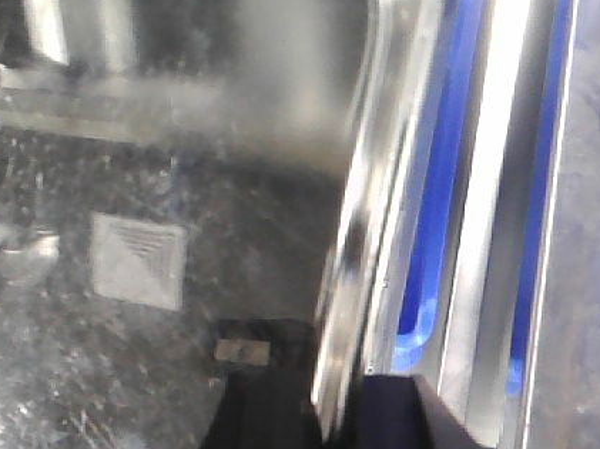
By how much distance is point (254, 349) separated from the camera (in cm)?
24.6

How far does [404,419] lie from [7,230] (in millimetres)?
216

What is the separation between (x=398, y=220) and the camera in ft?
0.622

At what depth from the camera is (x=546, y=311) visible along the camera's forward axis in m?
0.243

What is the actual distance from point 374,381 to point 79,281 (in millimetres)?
173

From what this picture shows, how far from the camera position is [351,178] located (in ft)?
0.790

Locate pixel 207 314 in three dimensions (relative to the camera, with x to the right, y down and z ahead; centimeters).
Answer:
(-3.3, 3.2, 25.0)

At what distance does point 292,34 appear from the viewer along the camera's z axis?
0.803ft

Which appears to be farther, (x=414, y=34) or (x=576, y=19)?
(x=576, y=19)

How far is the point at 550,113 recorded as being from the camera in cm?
27.6

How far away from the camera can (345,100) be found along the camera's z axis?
0.810ft

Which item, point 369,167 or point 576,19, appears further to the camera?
point 576,19

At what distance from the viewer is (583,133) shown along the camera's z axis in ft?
0.937

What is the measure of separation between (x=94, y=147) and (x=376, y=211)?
12.7 cm

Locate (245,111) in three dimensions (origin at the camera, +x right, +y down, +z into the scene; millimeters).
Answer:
(-19, -40, 249)

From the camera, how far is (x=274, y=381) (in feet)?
0.365

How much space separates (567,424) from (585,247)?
0.205 ft

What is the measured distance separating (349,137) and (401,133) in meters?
0.036

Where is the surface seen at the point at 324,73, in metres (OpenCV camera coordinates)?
(0.008, -0.053, 0.245)

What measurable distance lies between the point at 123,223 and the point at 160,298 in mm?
32
